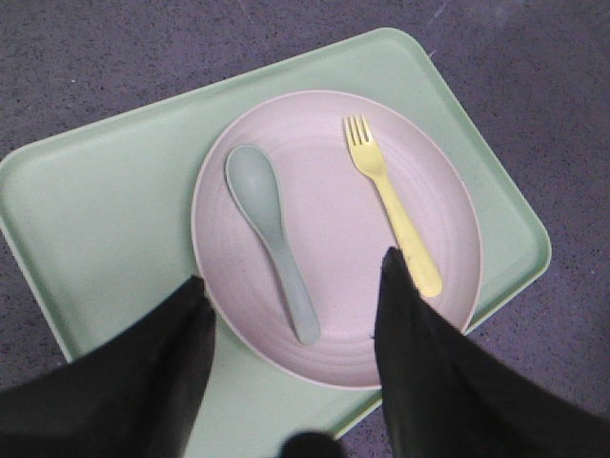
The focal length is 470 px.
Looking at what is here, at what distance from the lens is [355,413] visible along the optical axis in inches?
12.53

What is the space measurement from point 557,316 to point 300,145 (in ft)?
0.862

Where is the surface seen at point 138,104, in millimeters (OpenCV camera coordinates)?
(-125, -77, 352)

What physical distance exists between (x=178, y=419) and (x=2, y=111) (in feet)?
1.006

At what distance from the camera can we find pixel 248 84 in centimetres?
38.3

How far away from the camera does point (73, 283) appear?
294 mm

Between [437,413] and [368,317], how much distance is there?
0.880ft

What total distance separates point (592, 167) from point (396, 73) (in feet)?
0.744

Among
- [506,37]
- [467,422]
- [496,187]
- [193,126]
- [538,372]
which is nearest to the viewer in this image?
[467,422]

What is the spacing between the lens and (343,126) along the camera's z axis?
0.390 metres

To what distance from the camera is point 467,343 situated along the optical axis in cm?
8.8

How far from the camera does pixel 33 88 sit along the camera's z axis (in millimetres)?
330

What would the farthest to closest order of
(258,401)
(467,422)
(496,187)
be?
(496,187) > (258,401) > (467,422)

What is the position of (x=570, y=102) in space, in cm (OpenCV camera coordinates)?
(28.4, -11.3, 50.5)

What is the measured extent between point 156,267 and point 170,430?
0.234m

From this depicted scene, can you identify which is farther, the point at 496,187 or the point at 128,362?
the point at 496,187

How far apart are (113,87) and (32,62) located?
5.6 cm

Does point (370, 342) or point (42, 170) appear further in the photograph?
point (370, 342)

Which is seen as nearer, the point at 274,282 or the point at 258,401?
the point at 258,401

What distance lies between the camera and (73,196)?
1.021ft

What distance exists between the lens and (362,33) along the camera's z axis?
17.14 inches

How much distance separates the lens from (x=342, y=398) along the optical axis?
1.053ft

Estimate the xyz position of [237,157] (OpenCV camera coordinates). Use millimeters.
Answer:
(-49, -36, 339)
